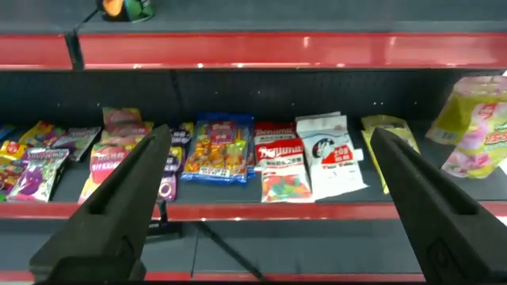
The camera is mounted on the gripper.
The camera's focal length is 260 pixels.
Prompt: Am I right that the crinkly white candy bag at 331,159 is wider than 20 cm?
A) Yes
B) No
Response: B) No

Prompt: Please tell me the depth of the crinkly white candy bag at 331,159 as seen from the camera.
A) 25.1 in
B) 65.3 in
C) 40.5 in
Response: A) 25.1 in

